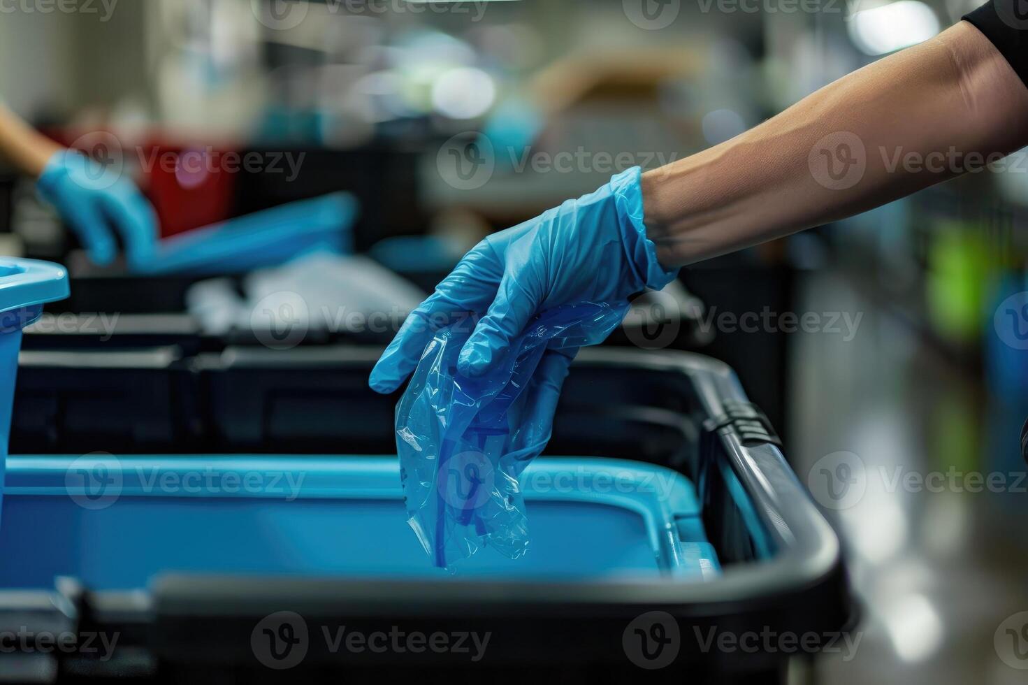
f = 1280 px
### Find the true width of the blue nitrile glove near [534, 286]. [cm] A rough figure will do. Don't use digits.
eight centimetres

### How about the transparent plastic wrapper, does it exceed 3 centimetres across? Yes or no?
yes

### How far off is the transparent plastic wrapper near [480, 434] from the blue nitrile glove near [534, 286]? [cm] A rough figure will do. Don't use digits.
nine centimetres

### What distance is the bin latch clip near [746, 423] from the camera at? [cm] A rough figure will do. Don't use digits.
seventy-five centimetres

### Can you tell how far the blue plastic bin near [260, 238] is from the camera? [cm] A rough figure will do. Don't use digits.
one hundred forty-four centimetres

